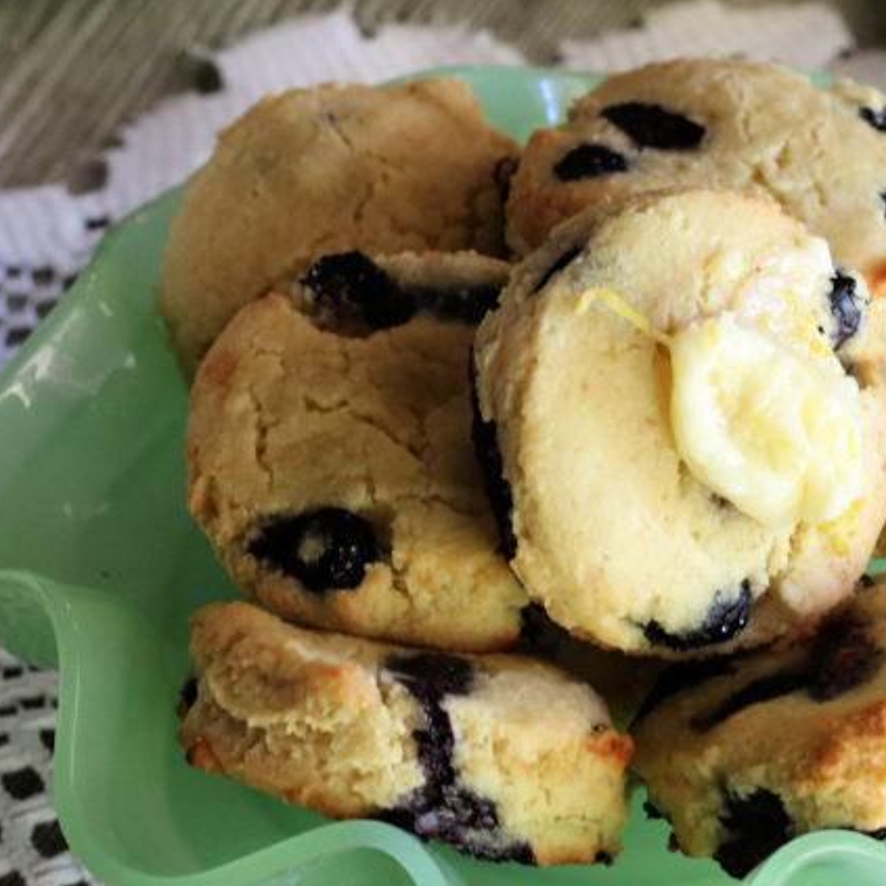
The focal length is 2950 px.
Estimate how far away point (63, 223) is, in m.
0.492
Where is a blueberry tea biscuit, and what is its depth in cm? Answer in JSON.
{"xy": [778, 162], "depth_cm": 41.3}
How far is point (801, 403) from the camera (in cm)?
36.5
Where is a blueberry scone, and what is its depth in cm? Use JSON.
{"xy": [679, 428], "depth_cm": 36.4}
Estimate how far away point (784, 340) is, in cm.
36.9
